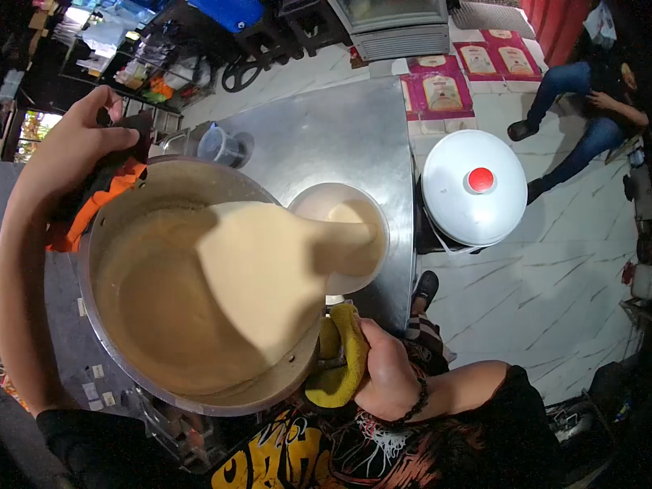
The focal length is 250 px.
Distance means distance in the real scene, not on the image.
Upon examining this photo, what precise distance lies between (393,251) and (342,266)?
19.9 cm

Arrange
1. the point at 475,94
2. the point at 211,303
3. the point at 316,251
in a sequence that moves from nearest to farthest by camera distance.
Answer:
the point at 316,251
the point at 211,303
the point at 475,94

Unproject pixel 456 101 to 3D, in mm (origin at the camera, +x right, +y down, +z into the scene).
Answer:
(759, -782, 1096)

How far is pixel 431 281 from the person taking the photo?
1202mm

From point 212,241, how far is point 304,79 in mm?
1574

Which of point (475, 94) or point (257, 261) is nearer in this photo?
point (257, 261)

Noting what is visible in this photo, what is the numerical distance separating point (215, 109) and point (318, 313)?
1.945 metres

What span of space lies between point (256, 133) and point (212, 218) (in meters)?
0.439

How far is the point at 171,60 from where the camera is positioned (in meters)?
1.240

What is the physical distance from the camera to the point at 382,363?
0.214 metres

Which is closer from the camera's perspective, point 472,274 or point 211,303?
point 211,303

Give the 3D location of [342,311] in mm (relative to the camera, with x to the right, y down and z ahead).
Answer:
(19, 72, 259)

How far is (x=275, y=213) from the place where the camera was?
0.319 metres

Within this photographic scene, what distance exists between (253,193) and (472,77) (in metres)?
1.503

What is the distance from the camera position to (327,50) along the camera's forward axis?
1.370m

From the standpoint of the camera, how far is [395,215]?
0.537 metres

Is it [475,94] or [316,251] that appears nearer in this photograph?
[316,251]

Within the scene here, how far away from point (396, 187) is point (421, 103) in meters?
0.996

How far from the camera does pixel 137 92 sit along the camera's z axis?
4.181ft

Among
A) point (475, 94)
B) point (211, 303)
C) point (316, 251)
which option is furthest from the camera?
point (475, 94)

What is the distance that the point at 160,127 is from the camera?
1.719 meters

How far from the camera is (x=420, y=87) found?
1.150 metres

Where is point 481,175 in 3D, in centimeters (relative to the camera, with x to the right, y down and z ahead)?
(32.3, -13.6, 42.6)
